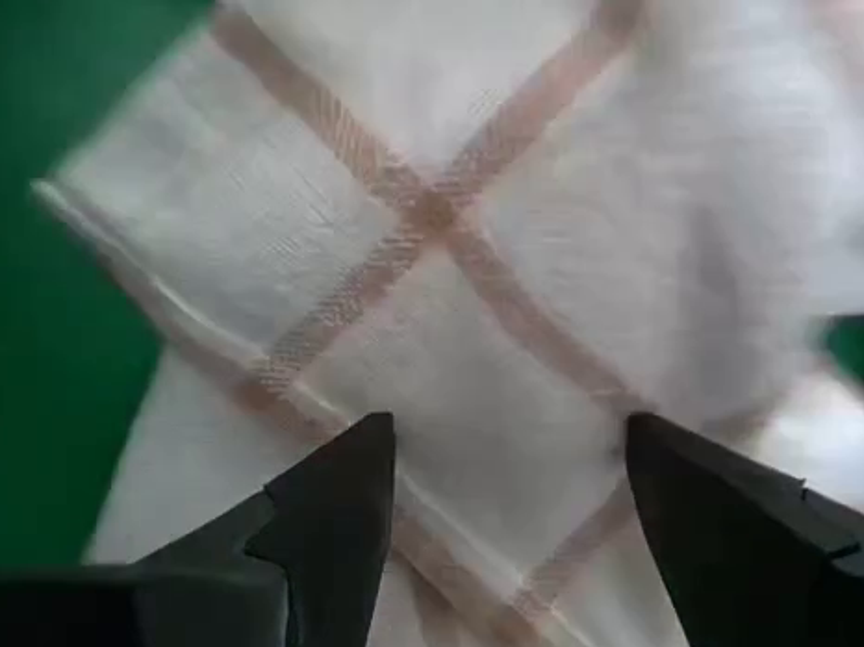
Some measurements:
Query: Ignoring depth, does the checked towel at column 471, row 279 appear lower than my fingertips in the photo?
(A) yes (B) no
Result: (B)
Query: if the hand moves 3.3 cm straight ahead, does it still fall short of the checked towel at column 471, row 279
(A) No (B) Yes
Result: (A)
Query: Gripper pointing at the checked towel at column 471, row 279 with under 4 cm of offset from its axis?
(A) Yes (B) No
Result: (A)
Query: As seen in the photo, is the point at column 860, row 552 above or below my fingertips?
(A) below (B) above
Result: (A)
